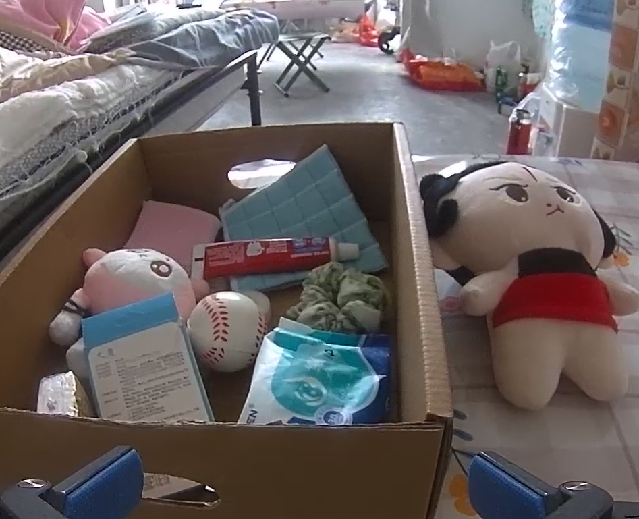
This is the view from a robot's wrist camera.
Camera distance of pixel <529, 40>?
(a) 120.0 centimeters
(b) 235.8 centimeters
(b)
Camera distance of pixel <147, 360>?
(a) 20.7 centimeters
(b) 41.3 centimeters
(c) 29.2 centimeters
(c)
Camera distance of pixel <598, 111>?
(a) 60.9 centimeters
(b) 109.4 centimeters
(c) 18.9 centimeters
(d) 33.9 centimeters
(b)
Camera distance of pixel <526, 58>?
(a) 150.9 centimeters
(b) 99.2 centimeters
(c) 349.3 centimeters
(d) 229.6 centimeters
(d)
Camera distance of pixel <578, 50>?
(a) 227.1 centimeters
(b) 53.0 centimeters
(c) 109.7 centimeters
(c)
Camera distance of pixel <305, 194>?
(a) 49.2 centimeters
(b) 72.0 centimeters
(a)
